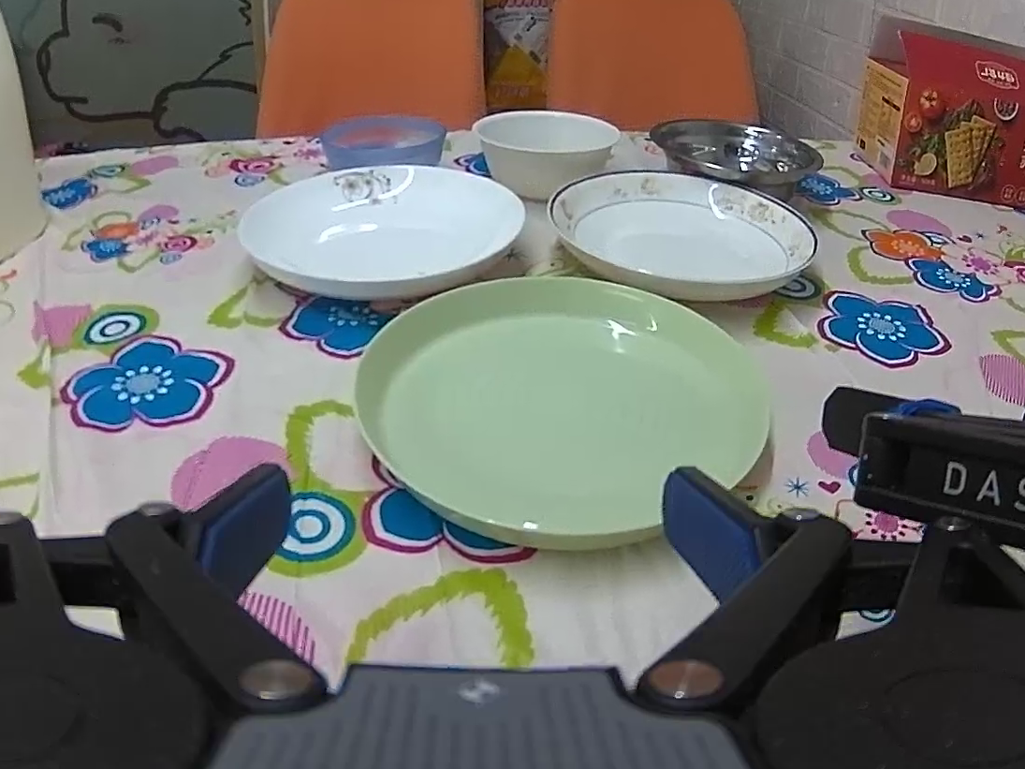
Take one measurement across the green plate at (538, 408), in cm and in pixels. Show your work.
True span ≈ 17.5 cm
Opposite edges: (356, 401), (769, 425)
Span in pixels = √((769 − 356)² + (425 − 401)²) = 414 px
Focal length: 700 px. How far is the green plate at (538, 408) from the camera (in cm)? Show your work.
Distance = focal length × true span ÷ span in pixels = 700 × 17.5 ÷ 414 = 29.6 cm
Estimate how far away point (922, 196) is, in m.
0.576
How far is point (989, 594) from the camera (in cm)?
6.9
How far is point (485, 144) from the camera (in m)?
0.507
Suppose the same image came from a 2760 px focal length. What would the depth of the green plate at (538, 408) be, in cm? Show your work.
Distance = focal length × true span ÷ span in pixels = 2760 × 17.5 ÷ 414 = 116.7 cm
